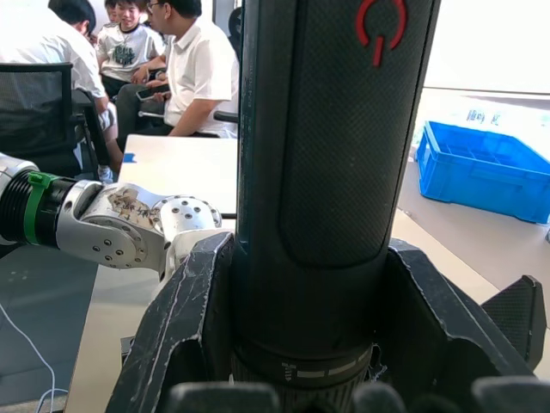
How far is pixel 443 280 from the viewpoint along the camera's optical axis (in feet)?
0.222

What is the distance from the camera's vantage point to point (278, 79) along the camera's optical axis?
5.6cm

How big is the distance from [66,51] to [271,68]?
1642 millimetres

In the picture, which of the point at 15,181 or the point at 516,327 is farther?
the point at 15,181

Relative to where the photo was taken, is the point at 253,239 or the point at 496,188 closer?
the point at 253,239

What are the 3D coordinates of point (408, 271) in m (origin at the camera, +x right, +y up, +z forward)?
(0.027, -0.013, 0.069)

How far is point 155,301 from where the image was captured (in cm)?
6.3

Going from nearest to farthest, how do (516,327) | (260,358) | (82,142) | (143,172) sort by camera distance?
(260,358)
(516,327)
(143,172)
(82,142)

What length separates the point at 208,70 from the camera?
127.7 cm

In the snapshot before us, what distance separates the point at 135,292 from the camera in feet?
0.960

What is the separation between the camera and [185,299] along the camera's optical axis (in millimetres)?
62

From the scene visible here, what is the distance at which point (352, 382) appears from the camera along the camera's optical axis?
8.2 centimetres

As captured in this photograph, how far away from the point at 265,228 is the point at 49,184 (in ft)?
0.817

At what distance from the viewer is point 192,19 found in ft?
4.405

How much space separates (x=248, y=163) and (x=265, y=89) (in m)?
0.014

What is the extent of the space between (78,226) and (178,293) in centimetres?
21.8

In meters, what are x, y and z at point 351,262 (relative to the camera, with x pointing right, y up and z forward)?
(0.015, -0.011, 0.067)

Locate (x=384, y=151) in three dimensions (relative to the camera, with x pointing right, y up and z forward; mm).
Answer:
(19, 10, 60)

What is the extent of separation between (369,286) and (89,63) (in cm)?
167.6

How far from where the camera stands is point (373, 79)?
5.5cm

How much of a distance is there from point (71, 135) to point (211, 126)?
0.520 metres

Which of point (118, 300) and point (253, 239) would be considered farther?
point (118, 300)

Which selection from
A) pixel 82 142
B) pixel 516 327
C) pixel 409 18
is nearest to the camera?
pixel 409 18
